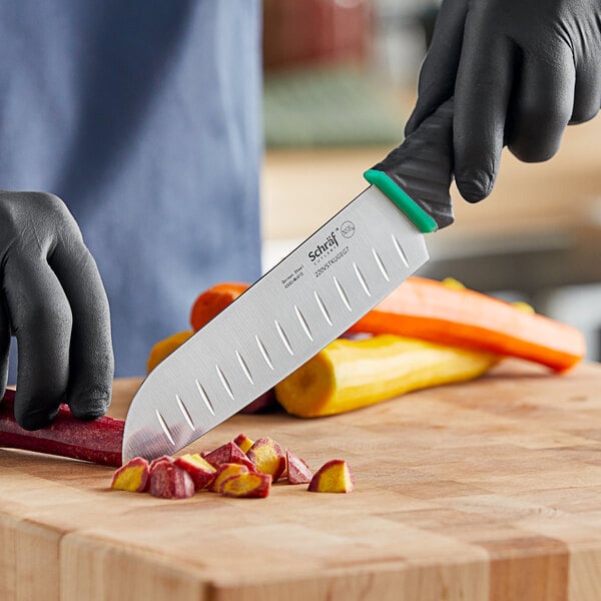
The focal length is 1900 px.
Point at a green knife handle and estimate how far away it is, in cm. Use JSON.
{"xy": [421, 172], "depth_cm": 86.4}
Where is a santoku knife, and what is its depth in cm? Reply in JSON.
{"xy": [301, 298], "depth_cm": 84.8}
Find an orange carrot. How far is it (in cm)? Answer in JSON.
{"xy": [447, 322], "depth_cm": 106.7}
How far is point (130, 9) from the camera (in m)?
1.112
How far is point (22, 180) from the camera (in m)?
1.062
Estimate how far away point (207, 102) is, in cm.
115.9
